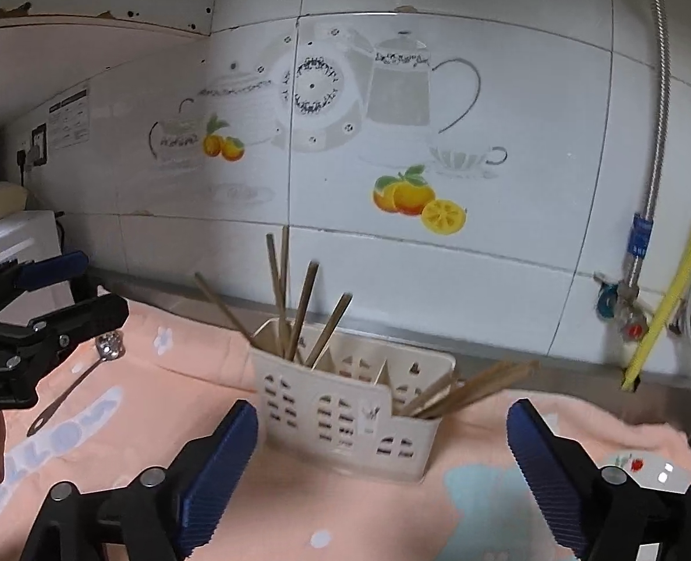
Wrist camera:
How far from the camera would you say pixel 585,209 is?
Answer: 30.4 centimeters
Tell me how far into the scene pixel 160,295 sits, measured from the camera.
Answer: 49.8 centimeters
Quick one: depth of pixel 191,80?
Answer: 38.0 centimeters
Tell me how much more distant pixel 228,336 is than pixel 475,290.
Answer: 8.8 centimeters
